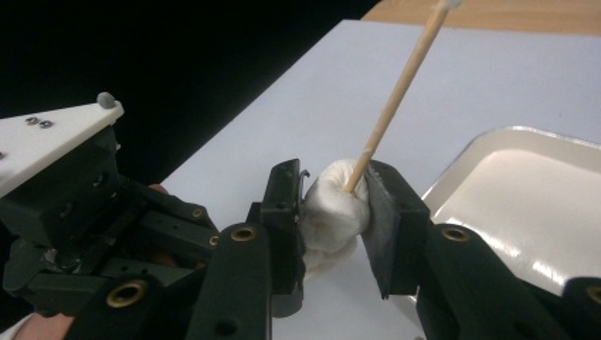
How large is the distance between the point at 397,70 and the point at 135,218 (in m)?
0.318

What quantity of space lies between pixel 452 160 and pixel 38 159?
263mm

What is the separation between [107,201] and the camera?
0.501 ft

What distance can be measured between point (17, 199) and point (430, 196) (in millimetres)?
229

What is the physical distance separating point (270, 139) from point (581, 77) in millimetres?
304

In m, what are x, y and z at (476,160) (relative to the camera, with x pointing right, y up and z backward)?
(0.137, 0.007, -0.238)

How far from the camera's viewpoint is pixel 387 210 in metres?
0.076

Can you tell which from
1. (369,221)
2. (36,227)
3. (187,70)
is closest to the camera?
(369,221)

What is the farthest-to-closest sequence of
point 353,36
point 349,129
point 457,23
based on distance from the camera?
point 353,36 > point 457,23 > point 349,129

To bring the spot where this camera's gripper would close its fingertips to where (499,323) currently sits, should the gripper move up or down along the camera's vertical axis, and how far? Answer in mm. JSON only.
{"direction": "down", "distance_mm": 17}

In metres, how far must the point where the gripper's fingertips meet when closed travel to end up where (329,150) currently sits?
0.219

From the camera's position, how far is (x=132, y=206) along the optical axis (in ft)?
0.520

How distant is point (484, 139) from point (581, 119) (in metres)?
0.069

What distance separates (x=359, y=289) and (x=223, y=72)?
0.725 m

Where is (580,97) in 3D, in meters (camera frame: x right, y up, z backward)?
(0.217, 0.056, -0.237)

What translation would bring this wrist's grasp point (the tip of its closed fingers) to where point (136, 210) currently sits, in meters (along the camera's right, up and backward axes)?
(-0.093, -0.014, -0.045)

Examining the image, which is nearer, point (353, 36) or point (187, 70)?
point (353, 36)

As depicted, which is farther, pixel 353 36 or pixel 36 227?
pixel 353 36

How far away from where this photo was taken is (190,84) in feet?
2.573

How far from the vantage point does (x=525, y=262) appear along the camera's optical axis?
0.609ft

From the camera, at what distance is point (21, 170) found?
0.104 m

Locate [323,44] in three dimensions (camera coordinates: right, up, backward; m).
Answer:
(0.038, 0.197, -0.485)

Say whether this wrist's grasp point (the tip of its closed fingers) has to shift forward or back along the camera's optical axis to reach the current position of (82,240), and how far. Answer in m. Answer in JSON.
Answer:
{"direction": "forward", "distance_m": 0.027}

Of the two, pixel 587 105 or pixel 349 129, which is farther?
pixel 349 129

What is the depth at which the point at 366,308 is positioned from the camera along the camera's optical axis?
0.214 meters

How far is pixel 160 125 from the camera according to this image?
776 mm

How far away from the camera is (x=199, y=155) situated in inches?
17.78
